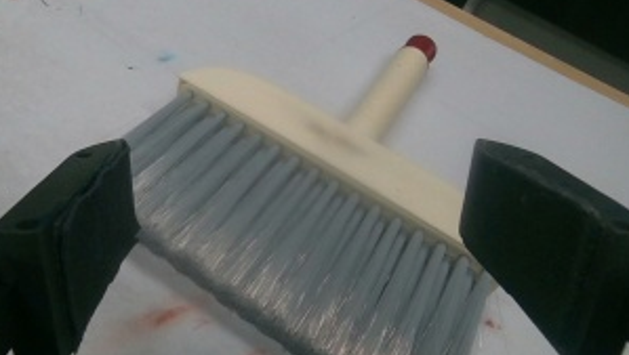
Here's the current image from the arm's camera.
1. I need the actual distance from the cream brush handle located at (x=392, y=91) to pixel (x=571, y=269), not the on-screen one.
7.7 inches
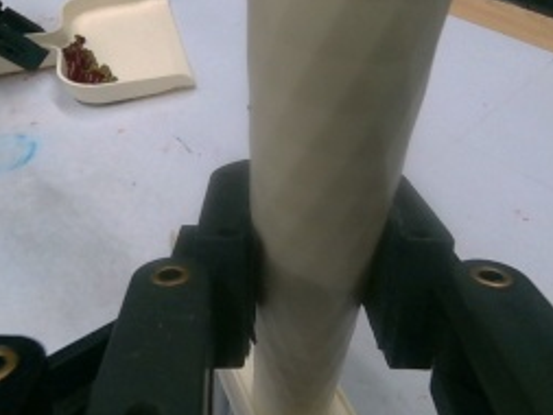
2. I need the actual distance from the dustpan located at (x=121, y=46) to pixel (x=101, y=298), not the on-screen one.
10.5 inches
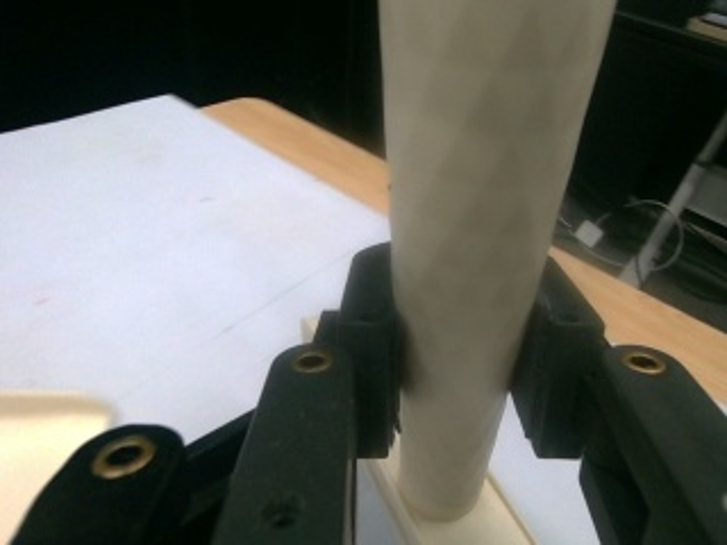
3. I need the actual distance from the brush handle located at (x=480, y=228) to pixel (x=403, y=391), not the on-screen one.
1.7 inches
